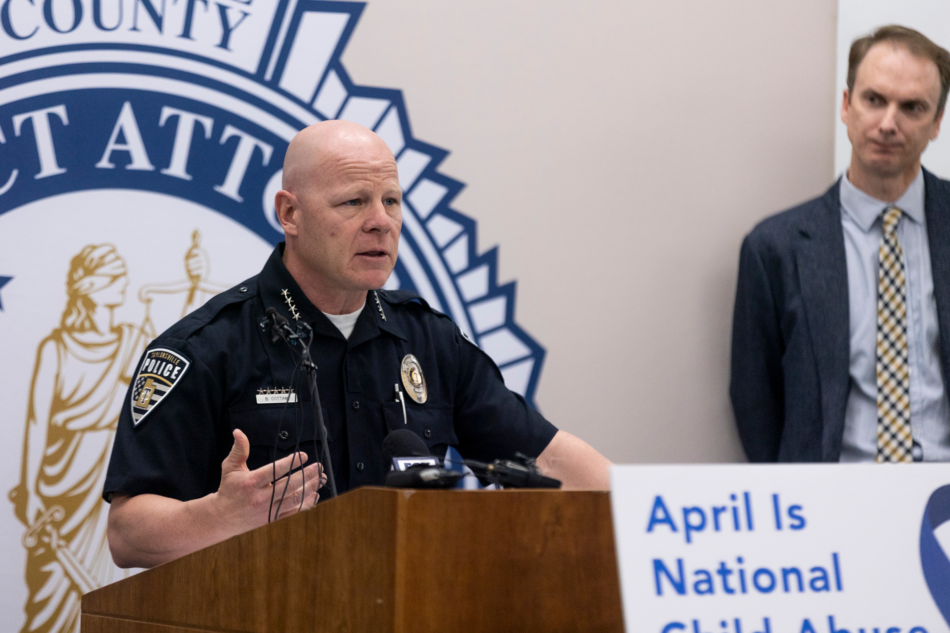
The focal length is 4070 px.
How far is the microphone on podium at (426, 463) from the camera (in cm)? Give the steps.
Edge pixels: (386, 473), (463, 473)
Real span: about 9.4 cm
Apparent span = 463 - 386 = 77 px
Depth = focal length * real span / apparent span = 4070 * 9.4 / 77 = 496.9 cm
